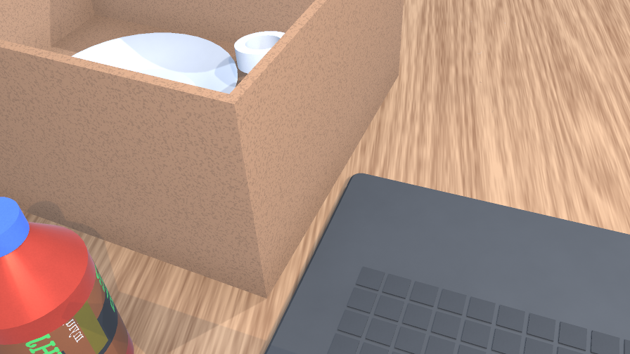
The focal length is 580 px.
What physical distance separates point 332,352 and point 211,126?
16.1cm

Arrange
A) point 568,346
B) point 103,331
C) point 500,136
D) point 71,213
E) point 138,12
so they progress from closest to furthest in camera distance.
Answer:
point 103,331, point 568,346, point 71,213, point 500,136, point 138,12

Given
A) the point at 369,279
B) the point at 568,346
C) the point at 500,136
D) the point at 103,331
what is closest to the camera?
the point at 103,331

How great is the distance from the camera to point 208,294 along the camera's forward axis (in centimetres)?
41.3

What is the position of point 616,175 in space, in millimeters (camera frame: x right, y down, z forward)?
(253, -1, 484)

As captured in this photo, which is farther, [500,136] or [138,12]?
[138,12]

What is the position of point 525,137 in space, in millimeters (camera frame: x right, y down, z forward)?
(191, -36, 524)

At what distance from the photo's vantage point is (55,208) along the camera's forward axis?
0.45 m

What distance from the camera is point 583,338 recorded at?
0.36m

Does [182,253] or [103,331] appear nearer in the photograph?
[103,331]

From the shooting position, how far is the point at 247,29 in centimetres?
63.9

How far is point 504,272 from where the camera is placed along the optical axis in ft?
1.32

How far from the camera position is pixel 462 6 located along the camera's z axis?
2.318 ft

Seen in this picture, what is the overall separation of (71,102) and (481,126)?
35.7 centimetres

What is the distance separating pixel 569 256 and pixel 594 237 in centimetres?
2.9

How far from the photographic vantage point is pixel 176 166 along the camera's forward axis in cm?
34.9

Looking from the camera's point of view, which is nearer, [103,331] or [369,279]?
[103,331]

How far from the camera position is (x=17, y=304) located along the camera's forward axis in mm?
285

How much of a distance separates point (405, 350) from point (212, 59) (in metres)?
0.37

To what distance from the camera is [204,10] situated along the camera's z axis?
25.45 inches

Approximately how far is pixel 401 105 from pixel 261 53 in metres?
0.15

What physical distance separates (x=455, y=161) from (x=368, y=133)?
0.08 m

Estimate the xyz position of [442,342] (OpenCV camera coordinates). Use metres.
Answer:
(0.080, 0.104, 0.364)
